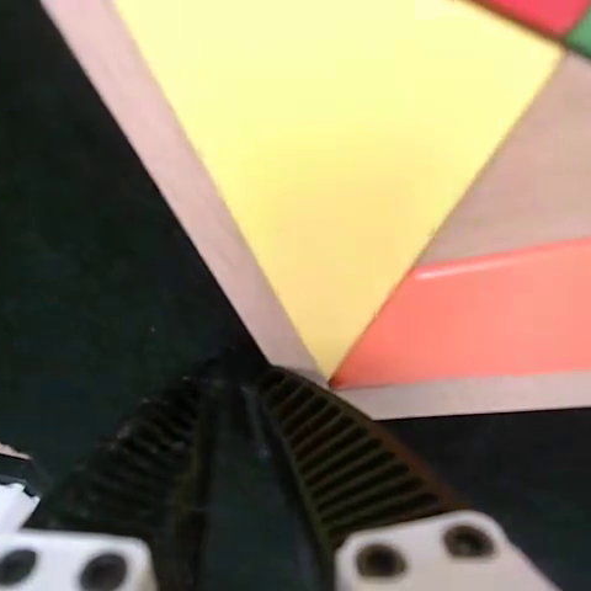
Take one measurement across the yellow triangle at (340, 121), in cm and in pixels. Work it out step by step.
Physical size ~ 4.9 cm
Opposite edges: (219, 189), (513, 25)
Size in the image = sqrt((513 - 219)**2 + (189 - 25)**2) = 337 px
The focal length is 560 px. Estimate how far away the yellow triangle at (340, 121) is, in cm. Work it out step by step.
Depth = focal length * physical size / size in the image = 560 * 4.9 / 337 = 8.1 cm
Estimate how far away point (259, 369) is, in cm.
12.0
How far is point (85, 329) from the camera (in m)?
0.128
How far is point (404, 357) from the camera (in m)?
0.108
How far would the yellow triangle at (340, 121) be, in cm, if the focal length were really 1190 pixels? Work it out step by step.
Depth = focal length * physical size / size in the image = 1190 * 4.9 / 337 = 17.3 cm
